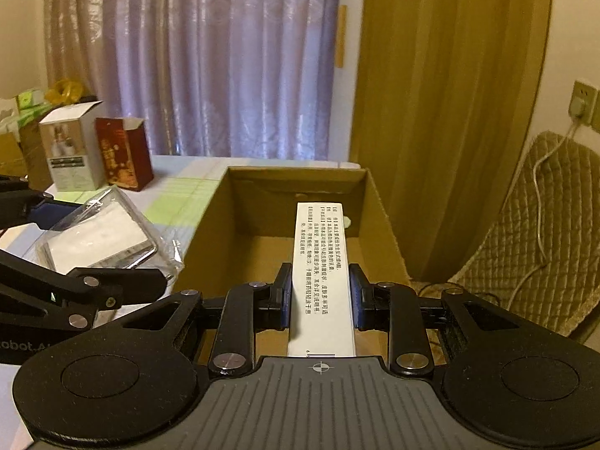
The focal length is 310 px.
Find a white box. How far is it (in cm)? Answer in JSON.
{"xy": [322, 320], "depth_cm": 10.7}
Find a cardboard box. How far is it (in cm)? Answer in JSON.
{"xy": [67, 130], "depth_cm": 50.6}
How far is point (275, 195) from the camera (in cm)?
47.4
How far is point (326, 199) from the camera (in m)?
0.481
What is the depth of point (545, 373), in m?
0.044
